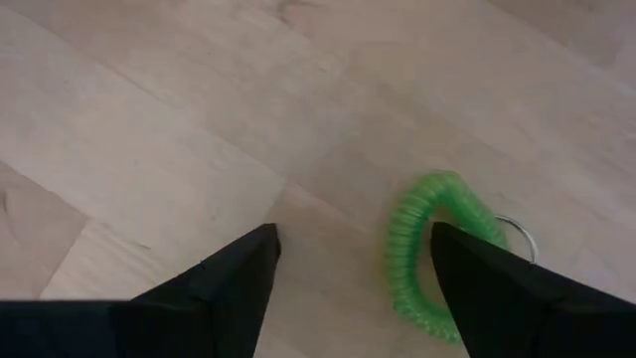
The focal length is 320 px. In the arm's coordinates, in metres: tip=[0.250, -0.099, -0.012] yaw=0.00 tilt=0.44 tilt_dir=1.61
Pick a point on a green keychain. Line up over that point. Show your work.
Green keychain: at (403, 239)
Going straight down, the gripper lands at: (350, 235)
Offset right in the picture ≈ 0.018 m
Offset up in the picture ≈ 0.000 m
Picture right, in the arm's axes = (cos(yaw), sin(yaw)) = (cos(0.00), sin(0.00)) = (1.000, 0.000)
Picture up, in the arm's axes = (-sin(yaw), cos(yaw)) = (0.000, 1.000)
Move = offset right · picture right + offset up · picture up = 0.018 · (1.000, 0.000) + 0.000 · (0.000, 1.000) = (0.018, 0.000) m
Target = tip + move = (0.250, -0.099) + (0.018, 0.000) = (0.268, -0.099) m
Distance to move = √(0.018² + 0.000²) = 0.018 m
Lined up to begin with (within 0.02 m)? 0.018 < 0.02, so yes
